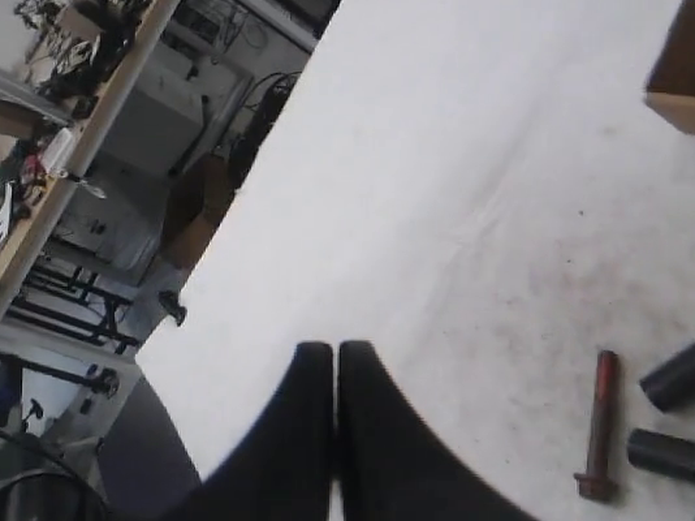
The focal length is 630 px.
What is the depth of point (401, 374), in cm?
45.4
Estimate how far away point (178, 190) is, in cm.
246.8
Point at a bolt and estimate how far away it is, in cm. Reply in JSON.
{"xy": [596, 425], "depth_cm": 32.7}
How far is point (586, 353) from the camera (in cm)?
35.5
